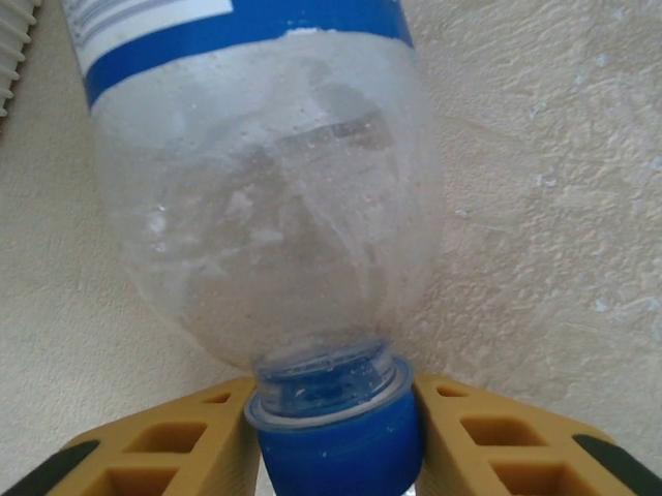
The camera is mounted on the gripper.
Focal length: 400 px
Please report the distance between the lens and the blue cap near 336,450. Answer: 3 in.
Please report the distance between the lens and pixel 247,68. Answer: 2 in.
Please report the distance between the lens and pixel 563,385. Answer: 4 in.
